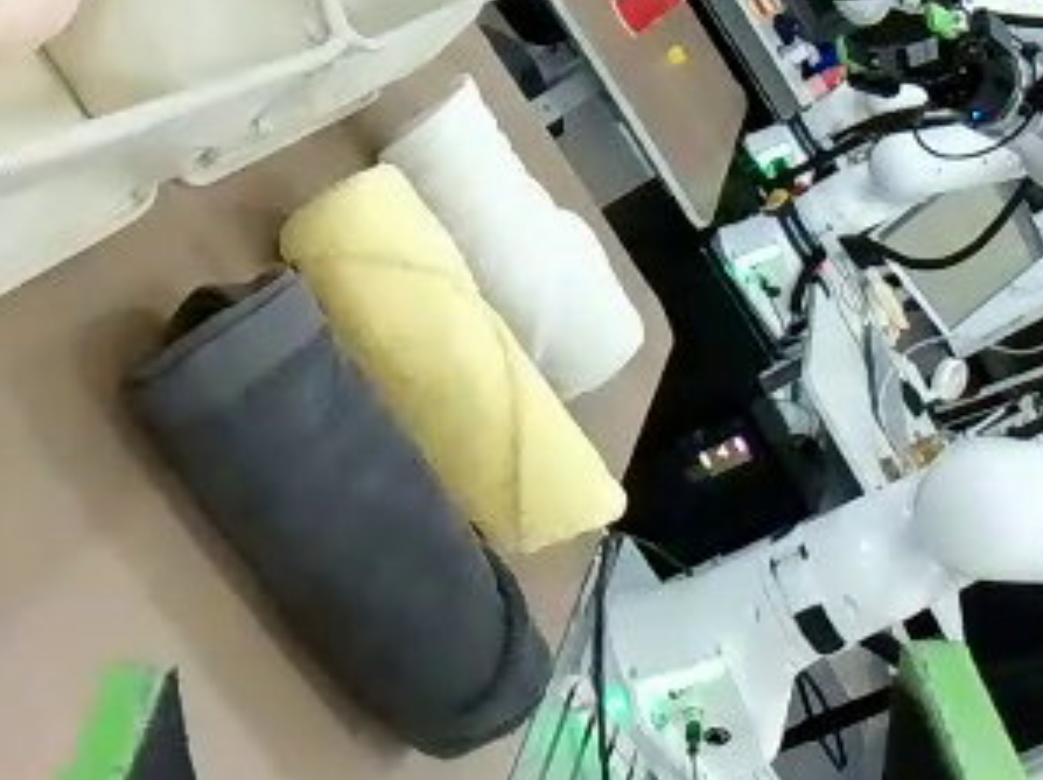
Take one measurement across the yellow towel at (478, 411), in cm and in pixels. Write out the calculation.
Real span ≈ 20.9 cm
Opposite edges: (329, 193), (564, 537)
Span in pixels = √((564 - 329)² + (537 - 193)²) = 417 px
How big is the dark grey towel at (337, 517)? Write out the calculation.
Real span ≈ 21.7 cm
Opposite edges: (186, 305), (492, 735)
Span in pixels = √((492 - 186)² + (735 - 305)²) = 528 px
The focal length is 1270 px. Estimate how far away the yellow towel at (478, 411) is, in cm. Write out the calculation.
Distance from the camera = focal length · real span / span in pixels = 1270 · 20.9 / 417 = 63.7 cm
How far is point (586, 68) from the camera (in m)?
1.966
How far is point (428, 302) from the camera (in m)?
0.624
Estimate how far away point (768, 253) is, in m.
2.117
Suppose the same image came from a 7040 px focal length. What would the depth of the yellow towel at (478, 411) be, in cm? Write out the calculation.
Distance from the camera = focal length · real span / span in pixels = 7040 · 20.9 / 417 = 352.8 cm
